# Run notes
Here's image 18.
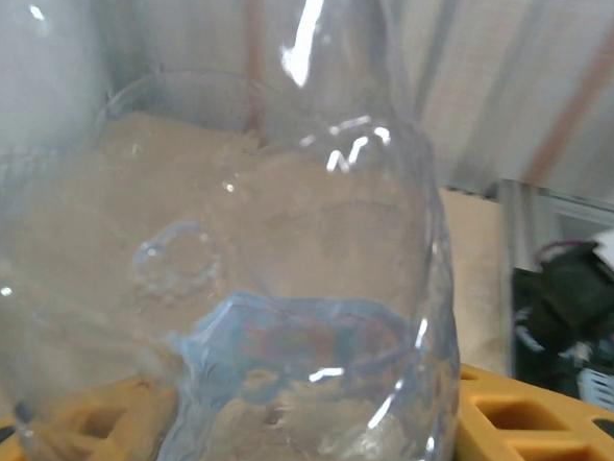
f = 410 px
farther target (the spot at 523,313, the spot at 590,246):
The spot at 523,313
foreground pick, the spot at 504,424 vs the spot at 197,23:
The spot at 504,424
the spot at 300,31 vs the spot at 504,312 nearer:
The spot at 504,312
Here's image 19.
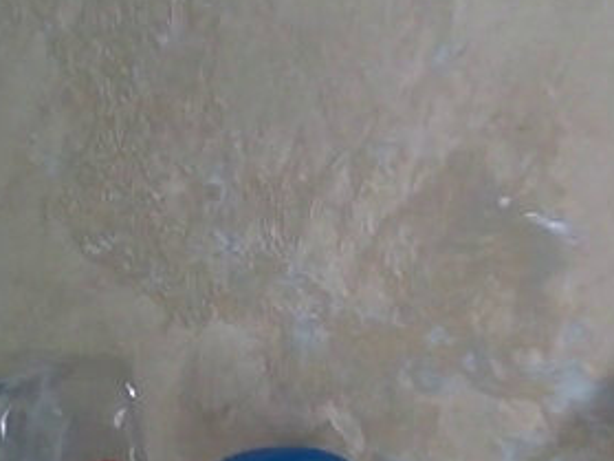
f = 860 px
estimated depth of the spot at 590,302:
20 centimeters
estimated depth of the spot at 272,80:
21 centimeters
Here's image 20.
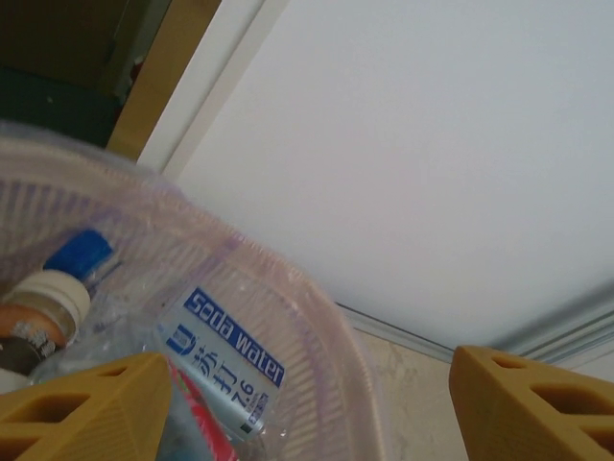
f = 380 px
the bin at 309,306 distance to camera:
25 centimeters
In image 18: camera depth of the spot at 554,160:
69 centimeters
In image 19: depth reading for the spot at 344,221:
21 centimeters
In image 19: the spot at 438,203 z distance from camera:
20 centimeters
